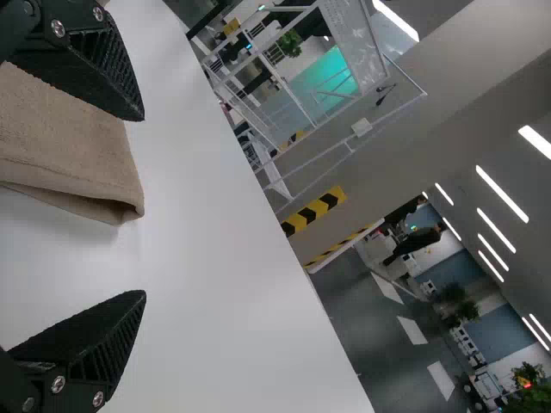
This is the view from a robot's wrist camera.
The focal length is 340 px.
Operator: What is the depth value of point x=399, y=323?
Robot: 5898 millimetres
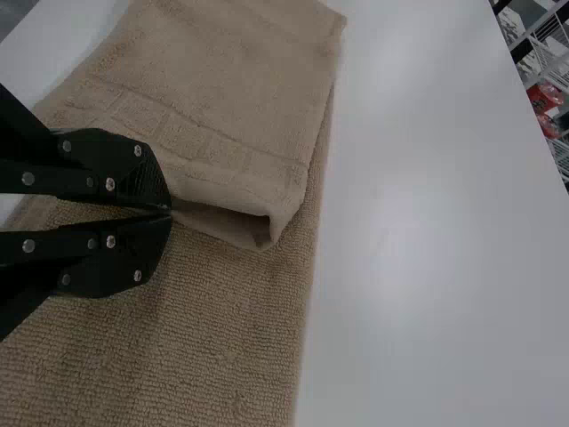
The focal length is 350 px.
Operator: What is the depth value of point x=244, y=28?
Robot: 326 millimetres
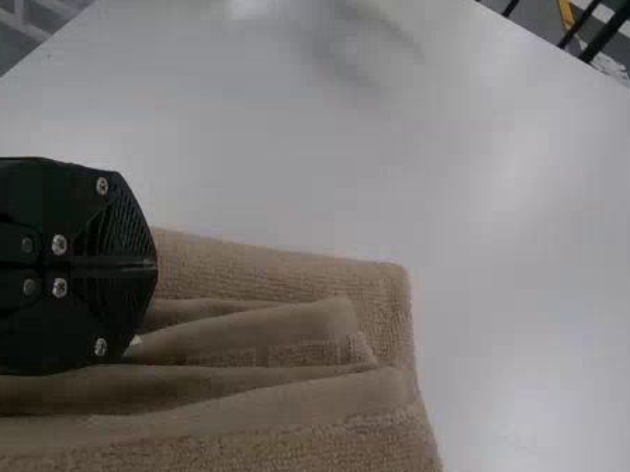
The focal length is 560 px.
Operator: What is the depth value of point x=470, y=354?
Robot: 295 millimetres
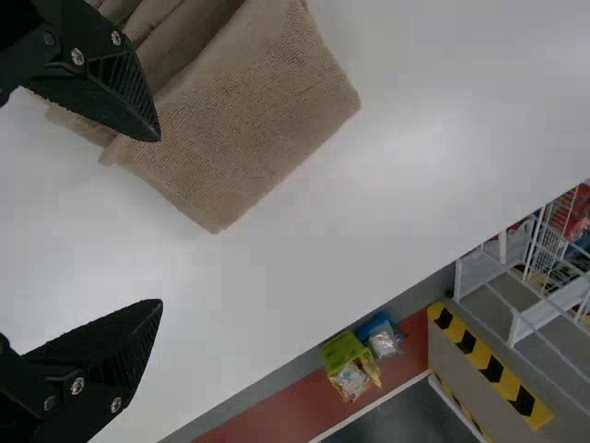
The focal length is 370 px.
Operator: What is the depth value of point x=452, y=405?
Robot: 2675 millimetres
